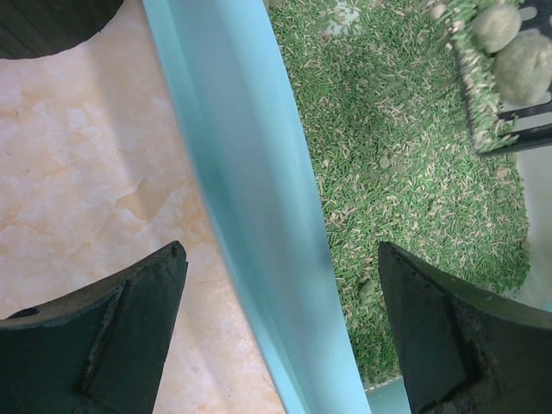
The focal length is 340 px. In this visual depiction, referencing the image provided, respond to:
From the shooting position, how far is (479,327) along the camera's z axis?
0.235 ft

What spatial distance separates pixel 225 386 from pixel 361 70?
0.294 m

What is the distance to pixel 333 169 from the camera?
0.906 feet

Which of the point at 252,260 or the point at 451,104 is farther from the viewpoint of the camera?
the point at 451,104

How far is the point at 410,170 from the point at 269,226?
191 millimetres

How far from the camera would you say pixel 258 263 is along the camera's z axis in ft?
0.579

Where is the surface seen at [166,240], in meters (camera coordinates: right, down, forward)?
(-0.092, 0.027, 0.274)

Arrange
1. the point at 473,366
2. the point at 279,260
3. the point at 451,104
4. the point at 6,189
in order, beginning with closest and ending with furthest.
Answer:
1. the point at 473,366
2. the point at 279,260
3. the point at 6,189
4. the point at 451,104

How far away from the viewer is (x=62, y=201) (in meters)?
0.257

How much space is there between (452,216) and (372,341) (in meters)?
0.141

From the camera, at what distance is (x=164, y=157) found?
27.6 cm

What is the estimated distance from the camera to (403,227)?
0.301 m

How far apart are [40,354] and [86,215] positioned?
0.749 ft

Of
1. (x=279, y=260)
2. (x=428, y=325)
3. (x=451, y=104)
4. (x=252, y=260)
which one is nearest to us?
(x=428, y=325)

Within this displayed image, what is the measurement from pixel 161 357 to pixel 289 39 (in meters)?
0.260

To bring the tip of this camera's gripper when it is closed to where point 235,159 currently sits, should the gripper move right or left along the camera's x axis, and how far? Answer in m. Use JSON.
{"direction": "left", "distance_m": 0.022}

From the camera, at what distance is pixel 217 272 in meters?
0.283

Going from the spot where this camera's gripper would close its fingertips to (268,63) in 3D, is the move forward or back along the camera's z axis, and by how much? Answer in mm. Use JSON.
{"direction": "back", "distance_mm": 25}

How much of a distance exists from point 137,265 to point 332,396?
11.7 centimetres

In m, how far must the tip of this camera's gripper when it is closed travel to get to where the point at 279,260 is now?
0.007

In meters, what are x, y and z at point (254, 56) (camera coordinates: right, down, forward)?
(-0.010, -0.056, 0.124)

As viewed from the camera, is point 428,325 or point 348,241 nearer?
point 428,325

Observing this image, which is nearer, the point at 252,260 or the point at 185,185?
the point at 252,260

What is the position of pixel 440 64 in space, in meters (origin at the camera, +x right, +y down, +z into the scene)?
(0.147, -0.131, 0.305)

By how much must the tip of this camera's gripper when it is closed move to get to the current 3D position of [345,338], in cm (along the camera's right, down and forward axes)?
(3.0, 4.3, 1.0)

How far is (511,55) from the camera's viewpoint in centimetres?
15.5

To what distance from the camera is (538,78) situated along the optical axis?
0.498ft
